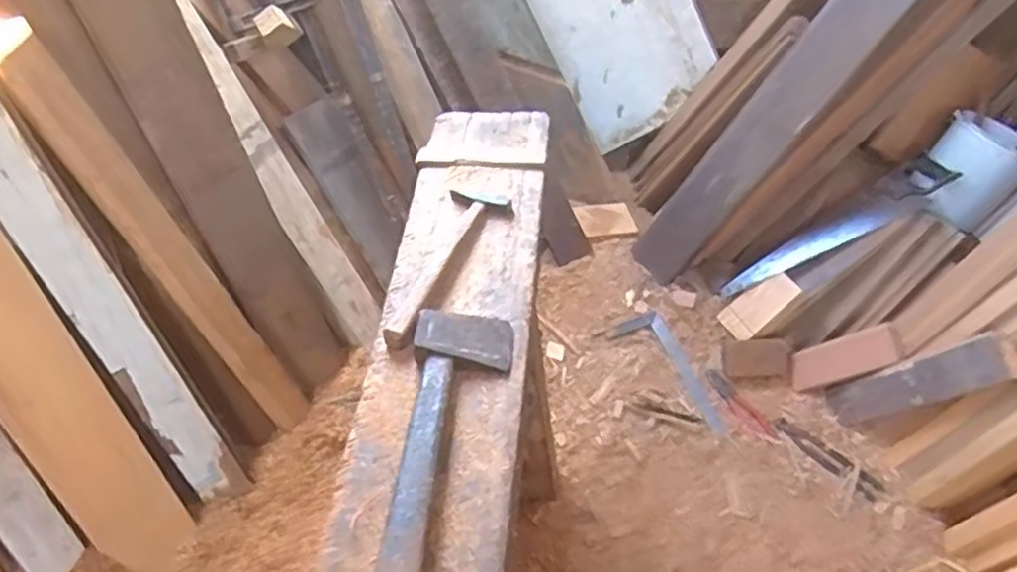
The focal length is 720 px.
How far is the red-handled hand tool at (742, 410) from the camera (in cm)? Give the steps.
Opposite edges: (706, 372), (776, 442)
True size across the view ~ 20.0 cm
Size in the image = sqrt((776 - 706)**2 + (442 - 372)**2) = 99 px
Depth = focal length * true size / size in the image = 720 * 20.0 / 99 = 145.5 cm
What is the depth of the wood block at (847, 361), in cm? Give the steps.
Opposite edges: (791, 376), (900, 340)
True size across the view ~ 22.6 cm
Size in the image = sqrt((900 - 791)**2 + (376 - 340)**2) = 115 px
Depth = focal length * true size / size in the image = 720 * 22.6 / 115 = 141.5 cm
